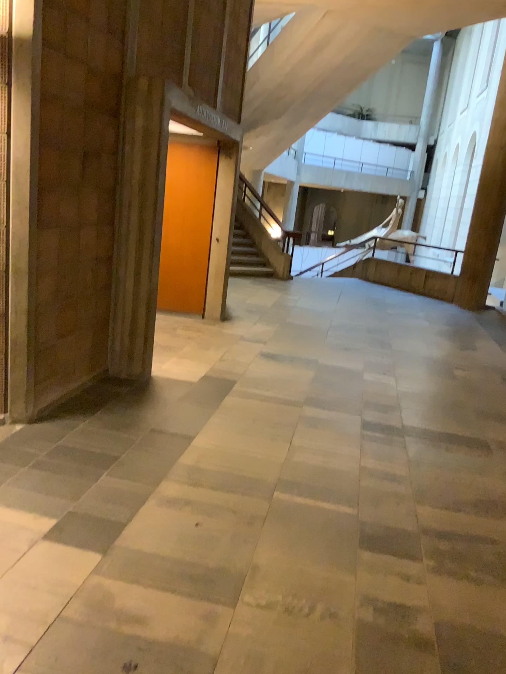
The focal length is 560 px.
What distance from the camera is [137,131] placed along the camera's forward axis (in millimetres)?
4090

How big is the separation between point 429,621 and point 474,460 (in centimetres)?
171

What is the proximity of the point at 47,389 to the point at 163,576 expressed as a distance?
186 cm

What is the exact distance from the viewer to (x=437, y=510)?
9.96ft

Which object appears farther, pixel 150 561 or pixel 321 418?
pixel 321 418

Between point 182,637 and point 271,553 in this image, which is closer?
point 182,637

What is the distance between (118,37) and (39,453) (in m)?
2.85

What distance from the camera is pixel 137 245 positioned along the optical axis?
4262 mm

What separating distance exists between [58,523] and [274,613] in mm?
1054

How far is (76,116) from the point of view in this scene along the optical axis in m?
3.55

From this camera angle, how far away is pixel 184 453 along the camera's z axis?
11.0 feet

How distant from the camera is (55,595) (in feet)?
6.90

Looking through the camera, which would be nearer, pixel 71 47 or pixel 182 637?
pixel 182 637

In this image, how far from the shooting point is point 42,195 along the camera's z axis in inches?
130

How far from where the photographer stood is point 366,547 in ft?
8.65

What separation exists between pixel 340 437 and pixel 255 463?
2.58 feet

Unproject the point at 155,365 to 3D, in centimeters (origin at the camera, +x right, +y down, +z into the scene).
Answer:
(-84, 32, 490)

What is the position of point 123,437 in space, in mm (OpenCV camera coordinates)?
(-790, 663, 3463)

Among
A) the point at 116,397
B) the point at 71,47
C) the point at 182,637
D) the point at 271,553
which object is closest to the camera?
the point at 182,637

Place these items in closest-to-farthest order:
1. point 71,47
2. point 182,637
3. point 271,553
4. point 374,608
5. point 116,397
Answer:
1. point 182,637
2. point 374,608
3. point 271,553
4. point 71,47
5. point 116,397

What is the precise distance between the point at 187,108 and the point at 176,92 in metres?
0.16

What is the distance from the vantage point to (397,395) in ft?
15.9

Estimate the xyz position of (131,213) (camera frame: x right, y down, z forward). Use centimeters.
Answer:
(-90, -87, 419)
